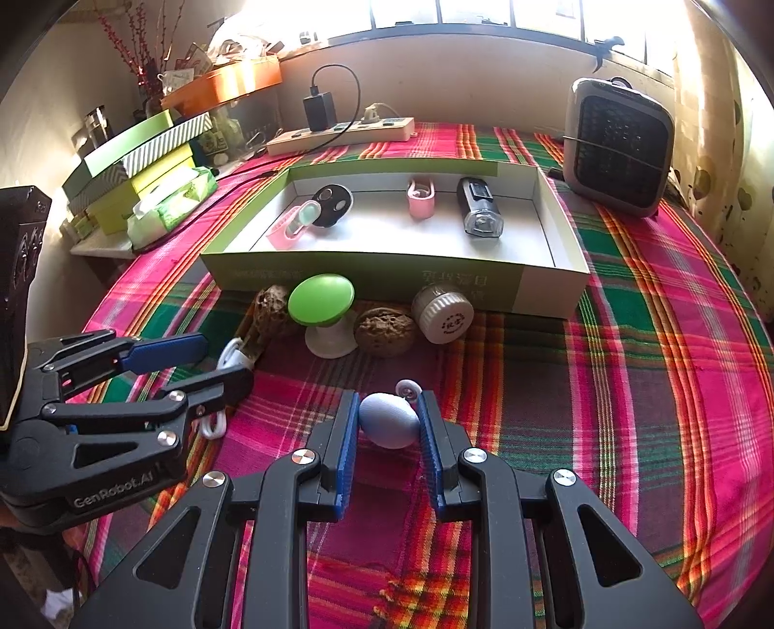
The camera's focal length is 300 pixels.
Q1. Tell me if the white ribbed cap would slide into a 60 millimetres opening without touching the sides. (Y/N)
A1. Y.

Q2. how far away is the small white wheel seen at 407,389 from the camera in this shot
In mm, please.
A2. 128 millimetres.

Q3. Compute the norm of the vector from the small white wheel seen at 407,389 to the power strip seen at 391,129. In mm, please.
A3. 402 millimetres.

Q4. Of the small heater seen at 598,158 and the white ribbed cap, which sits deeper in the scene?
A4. The small heater.

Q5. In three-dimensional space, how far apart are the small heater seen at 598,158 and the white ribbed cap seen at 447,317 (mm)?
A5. 242 millimetres.

